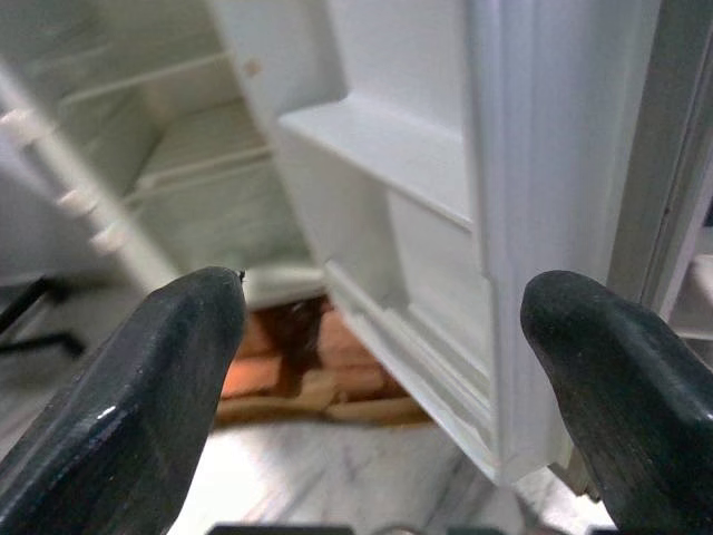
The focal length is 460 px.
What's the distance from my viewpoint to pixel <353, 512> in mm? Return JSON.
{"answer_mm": 775}
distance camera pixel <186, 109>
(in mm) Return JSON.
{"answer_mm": 928}
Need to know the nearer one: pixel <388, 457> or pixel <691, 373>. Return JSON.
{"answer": "pixel <691, 373>"}
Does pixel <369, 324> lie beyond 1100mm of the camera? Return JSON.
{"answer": false}
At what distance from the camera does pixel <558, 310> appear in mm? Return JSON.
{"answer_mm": 89}
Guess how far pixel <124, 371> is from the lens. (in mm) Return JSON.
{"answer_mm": 60}
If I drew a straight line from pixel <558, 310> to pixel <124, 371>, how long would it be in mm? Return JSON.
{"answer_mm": 76}
